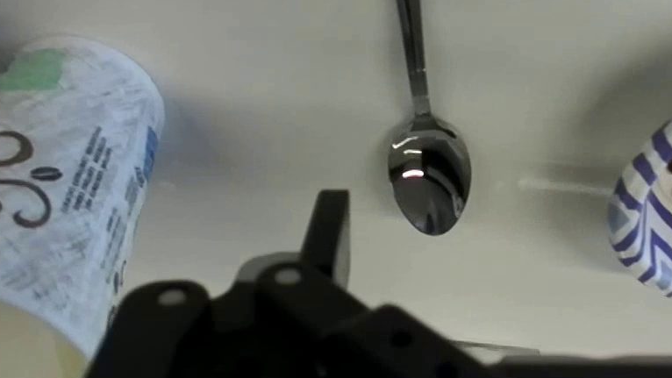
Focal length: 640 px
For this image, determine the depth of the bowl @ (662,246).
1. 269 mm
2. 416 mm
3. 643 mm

1

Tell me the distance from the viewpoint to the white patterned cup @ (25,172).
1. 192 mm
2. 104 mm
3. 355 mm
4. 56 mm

1

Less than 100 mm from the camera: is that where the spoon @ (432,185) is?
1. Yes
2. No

2

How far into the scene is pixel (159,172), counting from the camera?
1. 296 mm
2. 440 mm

1

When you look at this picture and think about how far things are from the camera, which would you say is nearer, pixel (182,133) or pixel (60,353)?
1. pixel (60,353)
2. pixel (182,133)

1

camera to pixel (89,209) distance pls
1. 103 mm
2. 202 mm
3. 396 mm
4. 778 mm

2

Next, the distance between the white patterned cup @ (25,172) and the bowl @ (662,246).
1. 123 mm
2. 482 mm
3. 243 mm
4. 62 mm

3

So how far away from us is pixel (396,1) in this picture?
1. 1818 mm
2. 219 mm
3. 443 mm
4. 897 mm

2

